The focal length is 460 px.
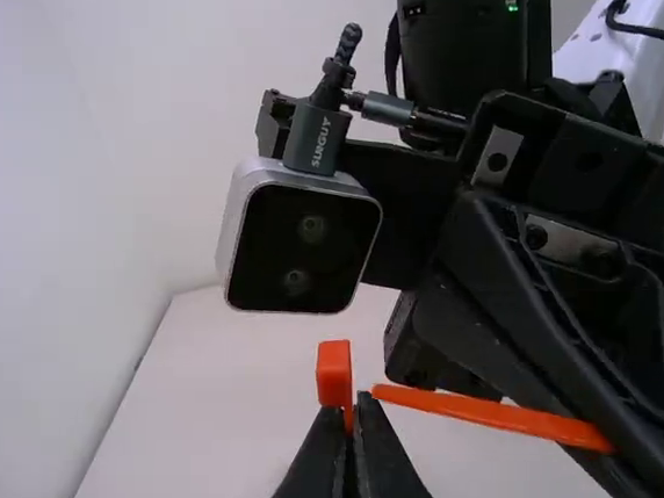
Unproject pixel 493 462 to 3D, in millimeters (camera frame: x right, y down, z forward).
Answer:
(170, 225, 465)

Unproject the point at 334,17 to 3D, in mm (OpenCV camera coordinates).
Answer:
(6, -423, 832)

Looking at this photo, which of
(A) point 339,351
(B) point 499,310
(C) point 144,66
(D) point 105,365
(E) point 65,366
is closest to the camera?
(A) point 339,351

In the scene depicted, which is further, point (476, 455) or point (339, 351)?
point (476, 455)

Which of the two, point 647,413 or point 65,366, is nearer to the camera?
point 647,413

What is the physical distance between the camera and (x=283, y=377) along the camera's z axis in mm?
672

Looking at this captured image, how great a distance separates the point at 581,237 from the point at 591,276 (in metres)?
0.011

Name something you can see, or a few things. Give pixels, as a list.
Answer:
- cable tie (334, 370)

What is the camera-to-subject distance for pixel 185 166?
0.921 m

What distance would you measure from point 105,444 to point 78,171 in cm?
45.5

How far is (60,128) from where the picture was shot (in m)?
0.778

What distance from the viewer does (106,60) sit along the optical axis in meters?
0.838

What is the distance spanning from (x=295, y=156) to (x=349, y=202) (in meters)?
0.020

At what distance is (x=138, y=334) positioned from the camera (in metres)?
0.850

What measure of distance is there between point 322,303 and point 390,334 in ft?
0.134

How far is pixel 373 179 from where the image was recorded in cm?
13.8

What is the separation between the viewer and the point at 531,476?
440 millimetres

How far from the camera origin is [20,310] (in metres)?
0.577
